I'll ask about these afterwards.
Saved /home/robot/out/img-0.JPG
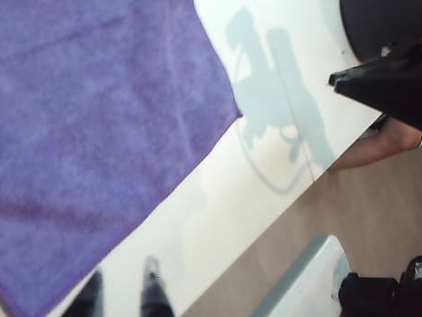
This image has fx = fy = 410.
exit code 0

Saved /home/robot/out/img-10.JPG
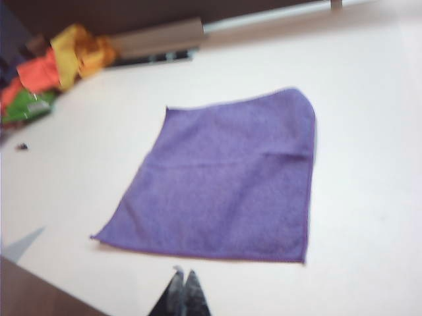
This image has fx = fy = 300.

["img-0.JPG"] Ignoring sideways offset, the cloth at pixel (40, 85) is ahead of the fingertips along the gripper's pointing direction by 17.7 cm.
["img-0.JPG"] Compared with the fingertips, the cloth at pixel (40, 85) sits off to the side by 7.2 cm to the left.
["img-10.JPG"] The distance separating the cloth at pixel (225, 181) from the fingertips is 33.2 cm.
